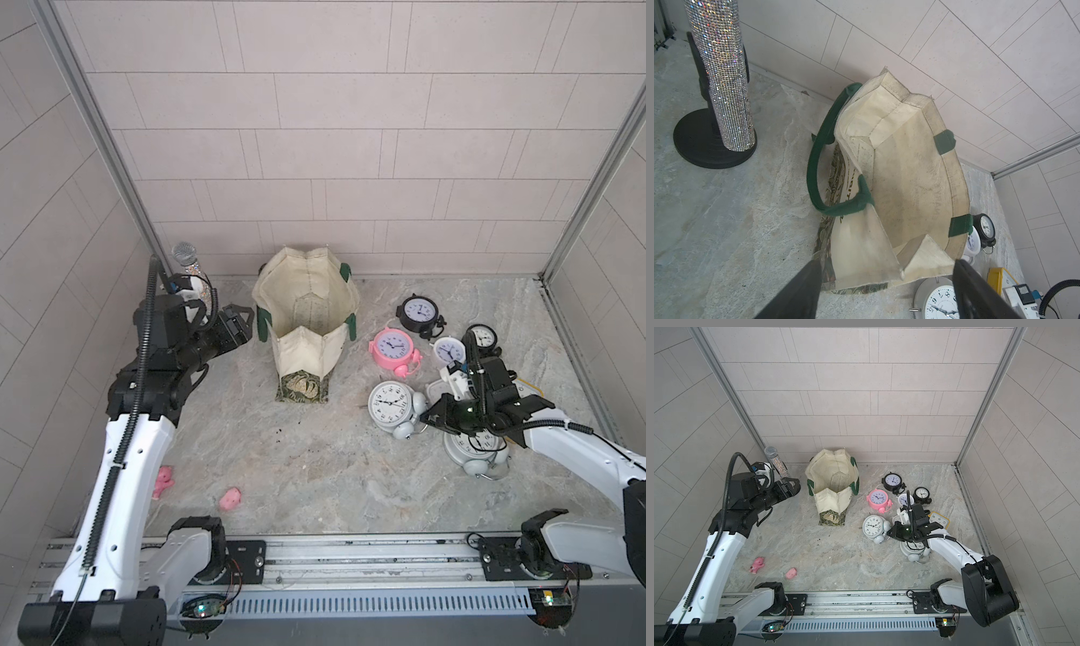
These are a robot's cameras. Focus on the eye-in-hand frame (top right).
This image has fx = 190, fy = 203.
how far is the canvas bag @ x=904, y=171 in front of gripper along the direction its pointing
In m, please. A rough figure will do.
About 0.30 meters.
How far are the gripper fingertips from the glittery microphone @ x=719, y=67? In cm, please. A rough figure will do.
About 24 centimeters.
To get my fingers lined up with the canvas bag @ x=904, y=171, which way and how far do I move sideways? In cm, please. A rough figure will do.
3 centimeters right.
